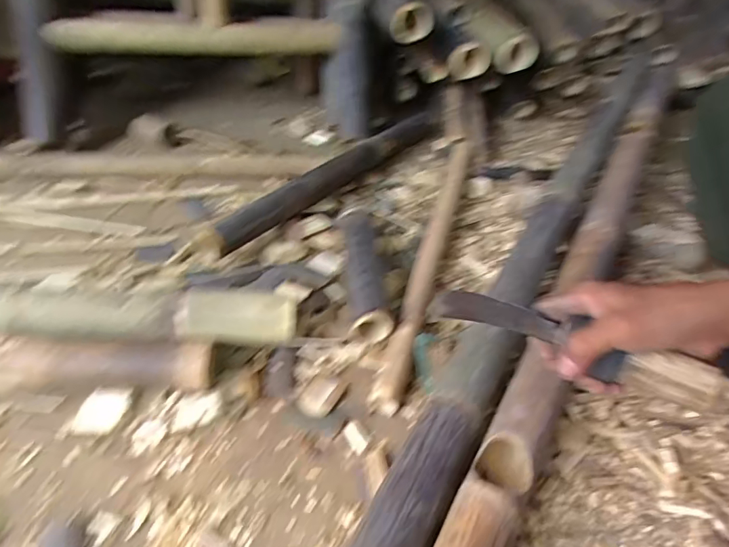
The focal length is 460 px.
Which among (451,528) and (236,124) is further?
(236,124)

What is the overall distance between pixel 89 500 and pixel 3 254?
17.94 inches

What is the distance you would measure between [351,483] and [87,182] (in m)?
0.73

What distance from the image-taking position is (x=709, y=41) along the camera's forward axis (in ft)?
4.18

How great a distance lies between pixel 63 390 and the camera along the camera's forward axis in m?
0.56

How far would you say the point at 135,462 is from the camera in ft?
1.69

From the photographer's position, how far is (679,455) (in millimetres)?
556

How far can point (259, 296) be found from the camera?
23.84 inches

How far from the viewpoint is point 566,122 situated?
3.910ft

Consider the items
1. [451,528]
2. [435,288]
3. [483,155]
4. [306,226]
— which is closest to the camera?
[451,528]

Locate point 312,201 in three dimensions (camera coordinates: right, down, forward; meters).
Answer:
(-0.095, -0.132, 0.851)

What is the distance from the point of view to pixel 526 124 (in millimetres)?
1169

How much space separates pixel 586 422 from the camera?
580 mm

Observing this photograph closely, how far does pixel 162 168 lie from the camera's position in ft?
2.97

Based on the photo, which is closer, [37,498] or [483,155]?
[37,498]

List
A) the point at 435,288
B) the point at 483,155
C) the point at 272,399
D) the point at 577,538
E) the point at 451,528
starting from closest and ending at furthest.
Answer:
the point at 451,528, the point at 577,538, the point at 272,399, the point at 435,288, the point at 483,155

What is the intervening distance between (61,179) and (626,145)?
1.07m

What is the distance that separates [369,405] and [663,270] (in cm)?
57.4

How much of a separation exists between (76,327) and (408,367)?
420 mm

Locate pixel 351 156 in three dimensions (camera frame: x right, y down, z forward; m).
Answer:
(-0.025, -0.231, 0.920)

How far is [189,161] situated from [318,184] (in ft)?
0.92

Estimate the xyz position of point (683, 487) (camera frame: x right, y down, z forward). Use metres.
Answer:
(0.362, 0.243, 0.528)

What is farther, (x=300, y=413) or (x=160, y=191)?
(x=160, y=191)
